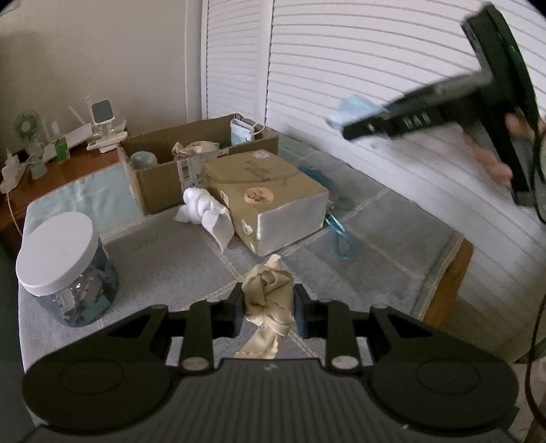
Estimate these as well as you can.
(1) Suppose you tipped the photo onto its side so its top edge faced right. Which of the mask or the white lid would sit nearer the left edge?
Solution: the white lid
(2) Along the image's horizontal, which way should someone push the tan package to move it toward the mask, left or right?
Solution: right
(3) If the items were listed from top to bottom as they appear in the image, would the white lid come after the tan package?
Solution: yes
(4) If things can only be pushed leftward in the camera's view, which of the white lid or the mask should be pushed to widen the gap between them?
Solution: the white lid
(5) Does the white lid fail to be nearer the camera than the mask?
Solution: no
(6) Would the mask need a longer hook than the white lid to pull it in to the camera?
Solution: yes
